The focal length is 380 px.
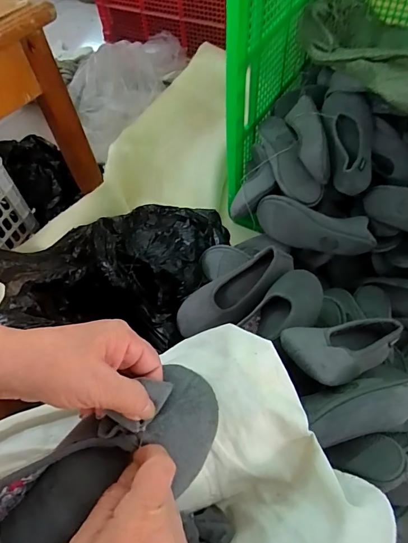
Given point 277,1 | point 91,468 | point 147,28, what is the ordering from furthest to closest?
point 147,28
point 277,1
point 91,468

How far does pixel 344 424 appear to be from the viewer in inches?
18.58

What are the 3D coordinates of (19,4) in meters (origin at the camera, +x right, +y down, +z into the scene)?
(-0.250, -0.363, 0.518)

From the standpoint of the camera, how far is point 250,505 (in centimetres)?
35.7

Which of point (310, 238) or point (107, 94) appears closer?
point (310, 238)

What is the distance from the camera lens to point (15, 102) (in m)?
0.57

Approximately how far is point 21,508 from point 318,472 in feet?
0.81

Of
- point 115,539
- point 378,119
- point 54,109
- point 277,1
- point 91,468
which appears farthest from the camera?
point 378,119

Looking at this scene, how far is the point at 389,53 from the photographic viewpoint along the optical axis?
0.73 meters

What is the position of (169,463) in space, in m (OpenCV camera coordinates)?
(-0.023, 0.129, 0.256)

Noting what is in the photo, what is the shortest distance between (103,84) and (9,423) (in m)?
1.20

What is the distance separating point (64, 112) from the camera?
65.0cm

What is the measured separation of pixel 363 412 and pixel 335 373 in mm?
56

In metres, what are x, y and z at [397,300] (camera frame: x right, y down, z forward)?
(0.392, 0.059, 0.774)

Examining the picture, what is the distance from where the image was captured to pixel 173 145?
47.16 inches

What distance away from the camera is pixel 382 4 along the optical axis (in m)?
0.95

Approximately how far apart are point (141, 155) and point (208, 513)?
37.83 inches

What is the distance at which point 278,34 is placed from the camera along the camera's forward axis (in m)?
0.79

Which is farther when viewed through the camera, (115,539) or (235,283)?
(235,283)

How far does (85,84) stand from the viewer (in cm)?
121.6

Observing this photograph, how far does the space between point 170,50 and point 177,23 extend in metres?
0.09

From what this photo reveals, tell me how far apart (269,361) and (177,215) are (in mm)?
513
